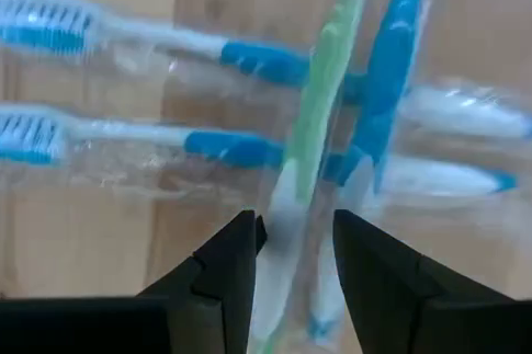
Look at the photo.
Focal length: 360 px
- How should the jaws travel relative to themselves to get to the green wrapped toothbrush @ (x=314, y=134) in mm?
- 6 millimetres right, 26 millimetres up, 8 millimetres forward
